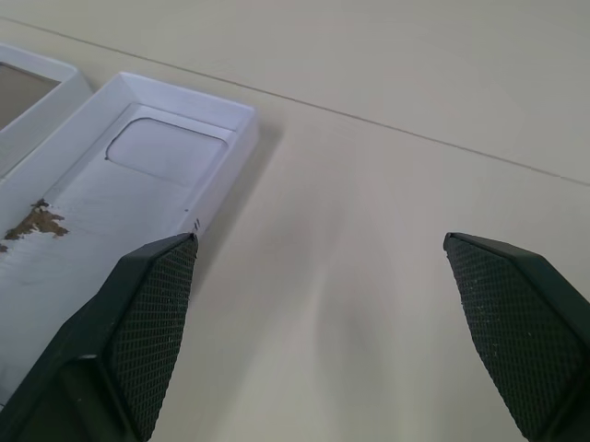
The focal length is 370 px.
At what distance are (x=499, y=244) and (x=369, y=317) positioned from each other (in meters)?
0.097

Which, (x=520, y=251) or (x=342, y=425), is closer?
(x=520, y=251)

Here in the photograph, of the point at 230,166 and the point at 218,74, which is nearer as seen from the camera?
the point at 230,166

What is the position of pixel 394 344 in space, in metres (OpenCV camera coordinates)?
(0.047, 0.057, 0.164)

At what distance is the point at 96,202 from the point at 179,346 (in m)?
0.164

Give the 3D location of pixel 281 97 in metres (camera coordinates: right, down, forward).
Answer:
(-0.007, -0.092, 0.270)

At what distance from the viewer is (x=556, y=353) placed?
0.060 m

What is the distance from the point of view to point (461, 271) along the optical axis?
0.306 feet

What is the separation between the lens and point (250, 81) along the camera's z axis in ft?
0.919

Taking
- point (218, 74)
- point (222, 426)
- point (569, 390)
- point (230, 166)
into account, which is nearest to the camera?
point (569, 390)

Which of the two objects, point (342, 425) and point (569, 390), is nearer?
point (569, 390)

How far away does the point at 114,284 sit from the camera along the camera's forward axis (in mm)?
66

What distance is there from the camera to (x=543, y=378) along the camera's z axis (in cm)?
6.3

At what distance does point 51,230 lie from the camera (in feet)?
0.668

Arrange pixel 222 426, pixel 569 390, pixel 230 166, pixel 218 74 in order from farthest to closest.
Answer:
pixel 218 74 > pixel 230 166 > pixel 222 426 > pixel 569 390

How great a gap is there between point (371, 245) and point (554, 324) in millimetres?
134

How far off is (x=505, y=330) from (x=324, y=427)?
101 millimetres

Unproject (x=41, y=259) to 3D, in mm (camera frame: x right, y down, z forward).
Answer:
(-133, 21, 193)

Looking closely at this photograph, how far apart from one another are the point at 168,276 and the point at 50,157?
18.4cm

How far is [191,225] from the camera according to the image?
184 millimetres

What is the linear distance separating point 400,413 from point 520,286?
0.103 metres

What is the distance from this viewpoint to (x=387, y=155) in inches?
9.23

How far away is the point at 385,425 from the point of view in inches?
5.74
